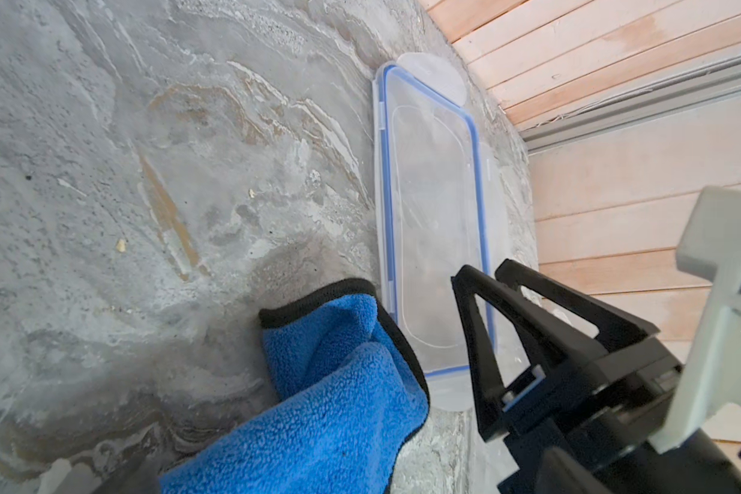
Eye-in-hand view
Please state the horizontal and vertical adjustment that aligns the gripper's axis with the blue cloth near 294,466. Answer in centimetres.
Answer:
2.0 centimetres left, 4.3 centimetres down
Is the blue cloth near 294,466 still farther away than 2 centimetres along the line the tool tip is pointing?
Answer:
yes
